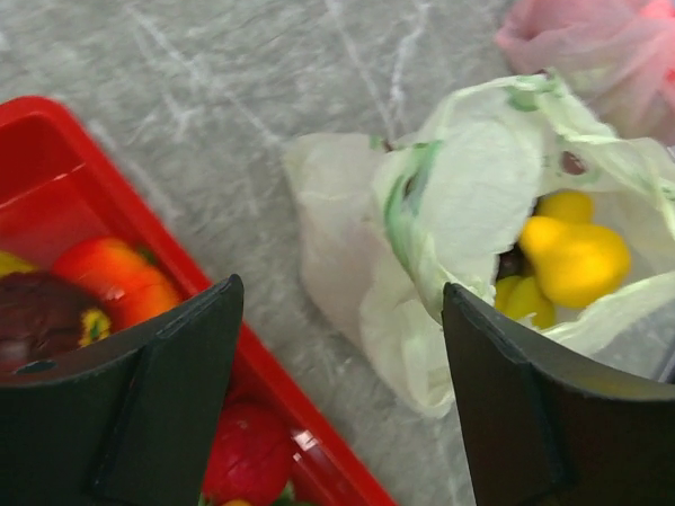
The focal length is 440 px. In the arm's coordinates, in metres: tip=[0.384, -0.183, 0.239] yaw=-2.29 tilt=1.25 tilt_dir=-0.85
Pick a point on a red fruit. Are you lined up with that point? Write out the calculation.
Red fruit: at (254, 449)
Where the gripper would land if lowered vertically: (250, 349)
Error right in the image ≈ -0.001 m
Error up in the image ≈ -0.065 m
Image right, in the arm's axes = (cos(yaw), sin(yaw)) = (cos(-2.29), sin(-2.29)) = (-0.659, -0.752)
Image up, in the arm's axes = (-sin(yaw), cos(yaw)) = (0.752, -0.659)
Move = error right * image right + error up * image up = -0.001 * (-0.659, -0.752) + (-0.065) * (0.752, -0.659) = (-0.048, 0.044) m
New position = tip + move = (0.384, -0.183) + (-0.048, 0.044) = (0.336, -0.139) m
Distance to move = sqrt((-0.048)^2 + 0.044^2) = 0.065 m
Lined up (within 0.02 m)? 0.065 >= 0.02, so no
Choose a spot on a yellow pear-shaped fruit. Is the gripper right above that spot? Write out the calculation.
Yellow pear-shaped fruit: at (524, 302)
Where the gripper would land if lowered vertically: (250, 349)
Error right in the image ≈ 0.218 m
Error up in the image ≈ 0.043 m
Image right, in the arm's axes = (cos(yaw), sin(yaw)) = (cos(-2.29), sin(-2.29)) = (-0.659, -0.752)
Image up, in the arm's axes = (-sin(yaw), cos(yaw)) = (0.752, -0.659)
Move = error right * image right + error up * image up = 0.218 * (-0.659, -0.752) + 0.043 * (0.752, -0.659) = (-0.111, -0.192) m
New position = tip + move = (0.384, -0.183) + (-0.111, -0.192) = (0.273, -0.375) m
Distance to move = sqrt((-0.111)^2 + (-0.192)^2) = 0.222 m
Lined up (within 0.02 m)? 0.222 >= 0.02, so no
